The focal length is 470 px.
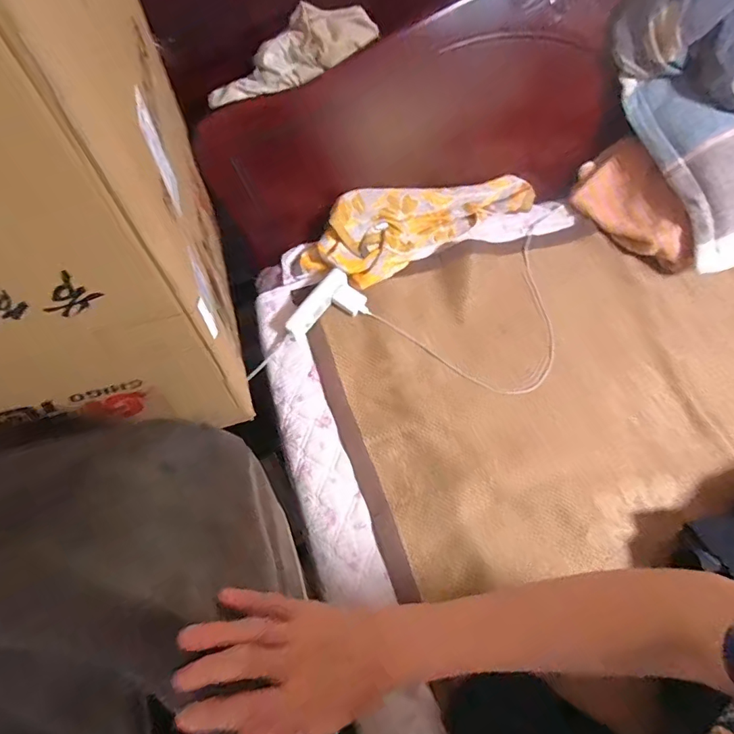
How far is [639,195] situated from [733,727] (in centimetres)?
108.1

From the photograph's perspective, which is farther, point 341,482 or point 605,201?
point 605,201

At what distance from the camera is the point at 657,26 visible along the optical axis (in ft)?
2.864

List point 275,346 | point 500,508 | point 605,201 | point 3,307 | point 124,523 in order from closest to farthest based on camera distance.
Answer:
point 124,523 < point 3,307 < point 500,508 < point 275,346 < point 605,201

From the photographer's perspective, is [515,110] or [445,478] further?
[515,110]

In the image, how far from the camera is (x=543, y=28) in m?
0.923

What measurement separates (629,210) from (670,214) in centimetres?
8.3

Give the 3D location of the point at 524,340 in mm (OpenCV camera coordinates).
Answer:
(330, -56, 990)

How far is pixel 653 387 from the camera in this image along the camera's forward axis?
0.956m

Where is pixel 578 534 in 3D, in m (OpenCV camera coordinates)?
(0.373, 0.297, 0.837)

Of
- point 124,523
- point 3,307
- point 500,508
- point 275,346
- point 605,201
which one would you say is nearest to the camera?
point 124,523

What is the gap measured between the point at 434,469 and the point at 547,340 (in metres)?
0.362

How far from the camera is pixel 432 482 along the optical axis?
34.64 inches

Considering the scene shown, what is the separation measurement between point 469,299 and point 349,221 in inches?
12.15

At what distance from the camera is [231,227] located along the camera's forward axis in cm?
109.1

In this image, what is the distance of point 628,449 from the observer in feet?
2.983

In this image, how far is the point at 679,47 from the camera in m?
0.890

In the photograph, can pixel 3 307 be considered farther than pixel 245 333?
No

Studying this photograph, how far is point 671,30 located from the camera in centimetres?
87.2

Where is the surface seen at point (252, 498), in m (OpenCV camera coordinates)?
(-0.127, 0.145, 0.523)

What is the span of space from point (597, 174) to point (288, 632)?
3.751 feet

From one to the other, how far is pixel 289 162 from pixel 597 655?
105.0 cm

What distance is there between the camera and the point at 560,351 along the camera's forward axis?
0.975m
